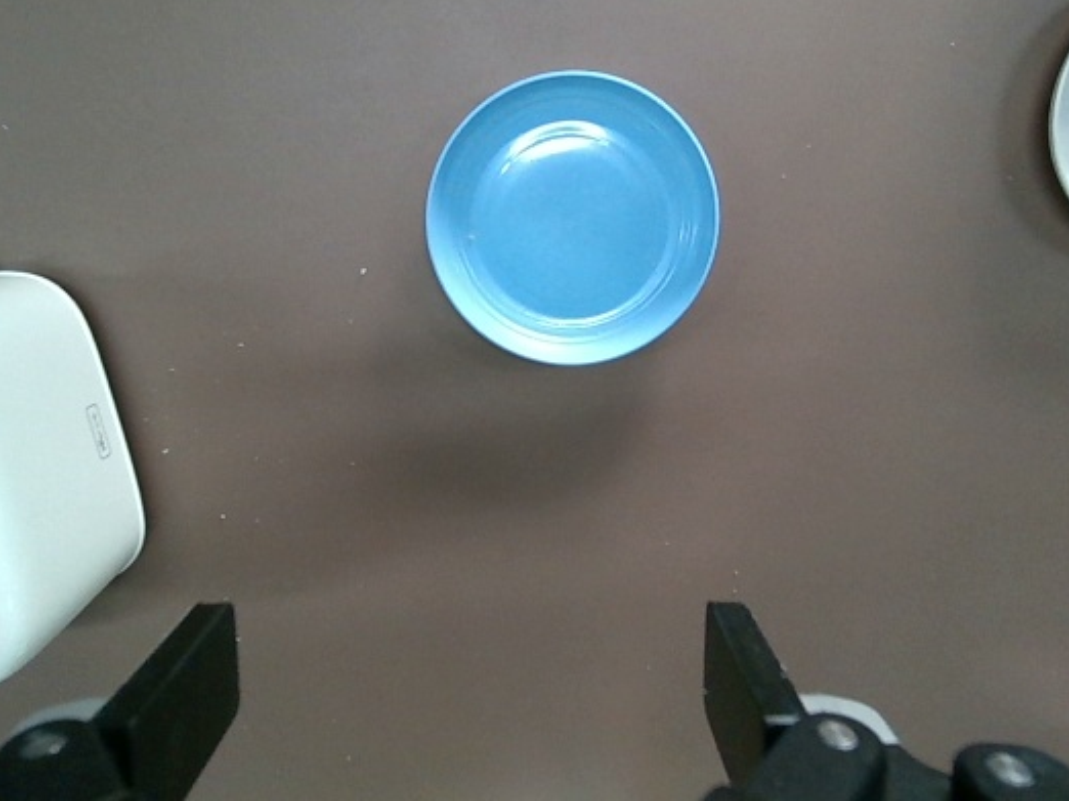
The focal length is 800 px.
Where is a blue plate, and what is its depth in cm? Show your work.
Location: (574, 191)
Edge pixels: (426, 218), (717, 218)
Size in the image = 717 - 426 = 291 px
Actual size ≈ 19.7 cm
Depth = focal length · actual size / size in the image = 800 · 19.7 / 291 = 54.2 cm
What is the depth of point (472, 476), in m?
0.59
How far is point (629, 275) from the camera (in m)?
0.56
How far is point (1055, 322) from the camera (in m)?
0.59
